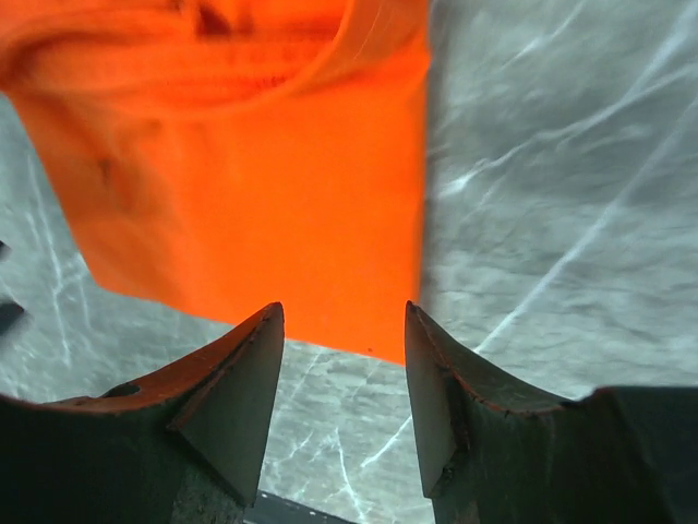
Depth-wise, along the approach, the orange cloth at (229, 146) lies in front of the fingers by 8 centimetres.
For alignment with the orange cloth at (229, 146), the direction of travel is left.
